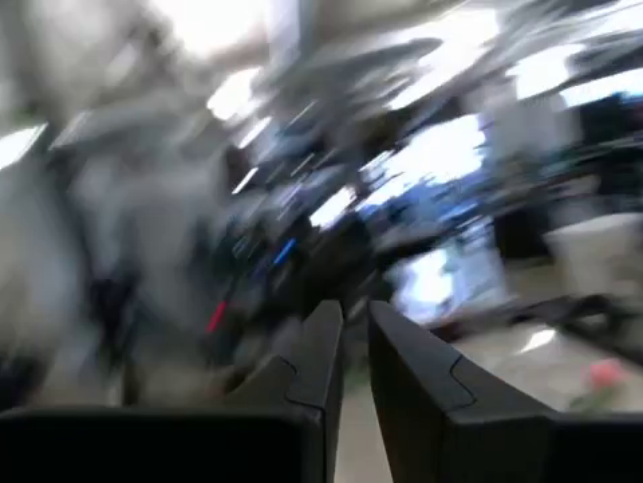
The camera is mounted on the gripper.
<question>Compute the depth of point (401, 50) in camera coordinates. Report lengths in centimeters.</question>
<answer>Approx. 394.2 cm.</answer>
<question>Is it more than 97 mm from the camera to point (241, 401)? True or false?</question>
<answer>False.</answer>
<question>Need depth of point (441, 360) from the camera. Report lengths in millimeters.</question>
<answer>Approx. 73 mm.</answer>
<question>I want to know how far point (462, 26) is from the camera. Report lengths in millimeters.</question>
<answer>Approx. 3893 mm.</answer>
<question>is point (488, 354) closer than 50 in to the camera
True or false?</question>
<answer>True.</answer>
